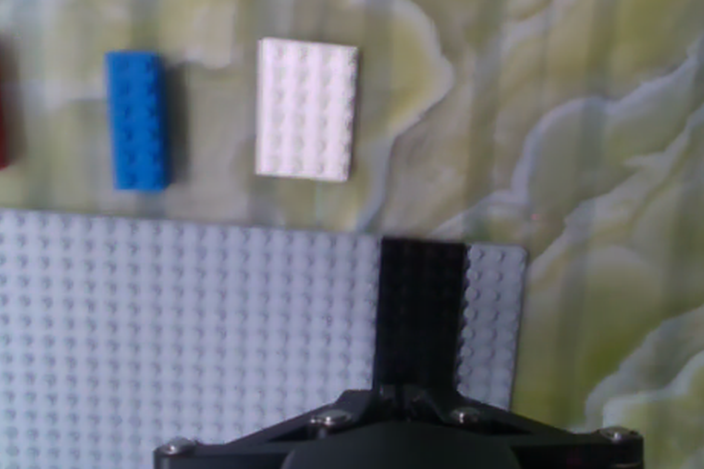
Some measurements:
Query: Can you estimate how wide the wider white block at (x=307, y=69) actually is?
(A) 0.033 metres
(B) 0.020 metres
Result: A
